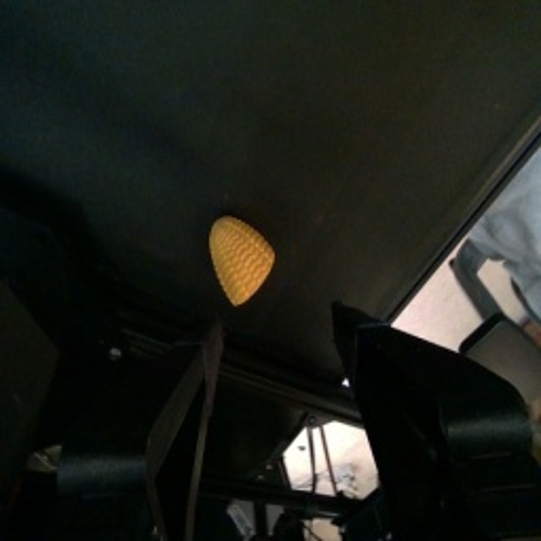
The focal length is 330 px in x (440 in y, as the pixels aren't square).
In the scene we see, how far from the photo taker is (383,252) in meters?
0.265

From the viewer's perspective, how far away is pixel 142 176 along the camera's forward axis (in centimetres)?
20.0

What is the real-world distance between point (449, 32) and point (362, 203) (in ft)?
0.297

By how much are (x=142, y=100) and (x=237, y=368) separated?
0.179m

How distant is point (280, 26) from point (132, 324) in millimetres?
179

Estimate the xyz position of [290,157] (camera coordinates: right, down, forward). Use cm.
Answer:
(1.2, -5.5, 21.0)

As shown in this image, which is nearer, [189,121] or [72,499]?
[72,499]

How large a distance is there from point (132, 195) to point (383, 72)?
16.1 centimetres

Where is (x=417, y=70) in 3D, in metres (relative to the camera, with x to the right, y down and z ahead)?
(0.086, -0.090, 0.194)

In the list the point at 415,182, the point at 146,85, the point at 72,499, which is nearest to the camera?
the point at 72,499

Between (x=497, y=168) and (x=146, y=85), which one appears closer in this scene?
(x=146, y=85)

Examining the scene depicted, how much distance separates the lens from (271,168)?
212mm

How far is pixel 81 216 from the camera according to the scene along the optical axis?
20.8 cm

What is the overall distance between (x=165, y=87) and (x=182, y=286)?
11.0 centimetres

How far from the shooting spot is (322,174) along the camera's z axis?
0.724 ft

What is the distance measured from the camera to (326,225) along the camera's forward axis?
24.3 centimetres

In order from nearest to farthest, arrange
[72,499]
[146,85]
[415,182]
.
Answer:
[72,499], [146,85], [415,182]

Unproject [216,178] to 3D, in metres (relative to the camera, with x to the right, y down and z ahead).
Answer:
(-0.035, -0.045, 0.209)

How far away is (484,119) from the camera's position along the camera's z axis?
217 mm

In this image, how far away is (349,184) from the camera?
228 millimetres

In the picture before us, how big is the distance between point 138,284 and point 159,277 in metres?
0.016

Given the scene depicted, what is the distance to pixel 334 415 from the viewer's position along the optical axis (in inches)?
13.86

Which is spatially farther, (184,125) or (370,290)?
(370,290)
